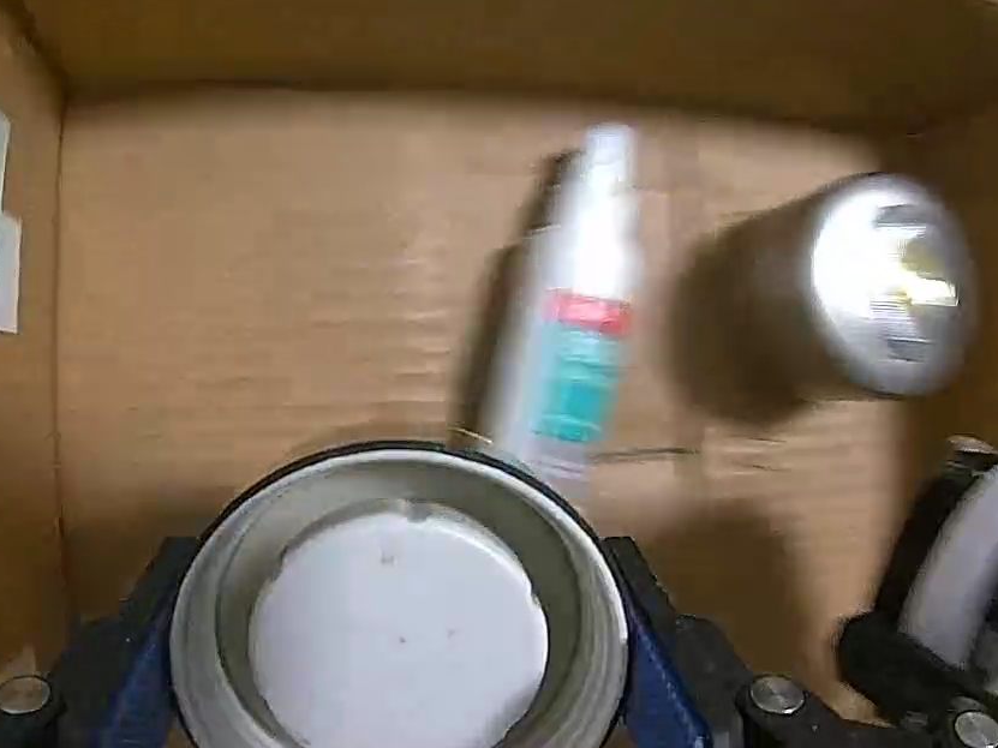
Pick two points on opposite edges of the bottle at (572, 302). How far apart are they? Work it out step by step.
True size ~ 3.3 cm
Edge pixels: (516, 290), (628, 315)
Size in pixels = sqrt((628 - 516)**2 + (315 - 290)**2) = 115 px
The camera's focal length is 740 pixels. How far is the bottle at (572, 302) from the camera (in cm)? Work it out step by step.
Distance from the camera = focal length * true size / size in pixels = 740 * 3.3 / 115 = 21.2 cm
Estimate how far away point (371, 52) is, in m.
0.200
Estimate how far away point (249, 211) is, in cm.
21.4
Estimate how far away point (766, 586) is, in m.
0.234
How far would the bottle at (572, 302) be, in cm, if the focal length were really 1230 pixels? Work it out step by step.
Distance from the camera = focal length * true size / size in pixels = 1230 * 3.3 / 115 = 35.3 cm
